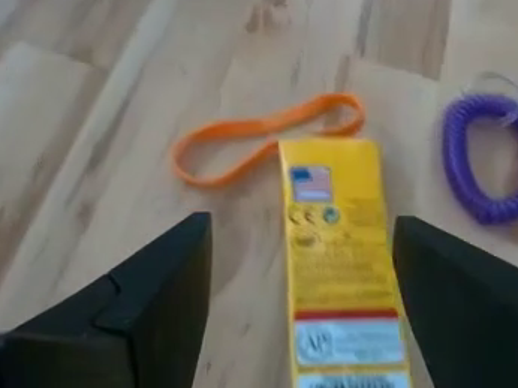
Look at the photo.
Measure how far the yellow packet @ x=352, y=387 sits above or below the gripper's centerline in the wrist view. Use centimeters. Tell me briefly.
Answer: Target offset 5.6 cm down.
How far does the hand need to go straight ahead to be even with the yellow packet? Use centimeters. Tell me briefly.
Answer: 1.3 cm along the approach axis.
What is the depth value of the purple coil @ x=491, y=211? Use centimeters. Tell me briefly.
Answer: 17.6 cm, roughly.
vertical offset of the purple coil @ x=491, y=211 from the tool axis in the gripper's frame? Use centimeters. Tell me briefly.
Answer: It's 2.3 cm down.
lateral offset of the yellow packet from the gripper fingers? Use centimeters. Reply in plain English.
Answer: 1.8 cm to the right to line up with the yellow packet.
